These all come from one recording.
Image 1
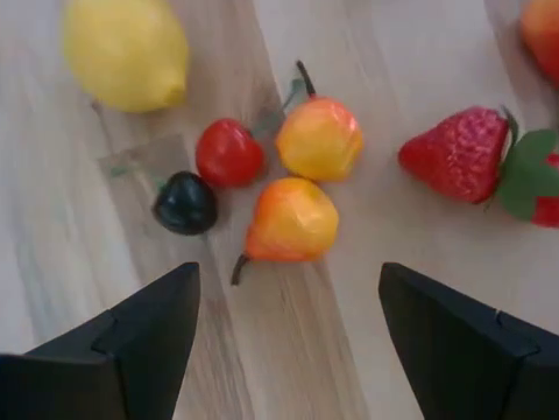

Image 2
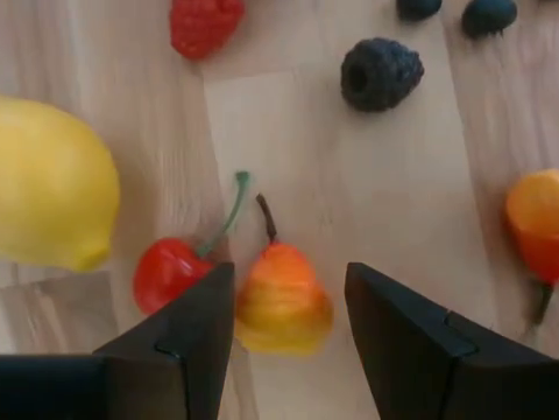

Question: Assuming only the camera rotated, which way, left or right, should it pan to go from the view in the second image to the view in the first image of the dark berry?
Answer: right

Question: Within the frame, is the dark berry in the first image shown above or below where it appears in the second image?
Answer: below

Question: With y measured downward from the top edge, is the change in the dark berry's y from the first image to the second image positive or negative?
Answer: negative

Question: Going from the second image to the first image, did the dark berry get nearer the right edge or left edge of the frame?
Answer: left edge

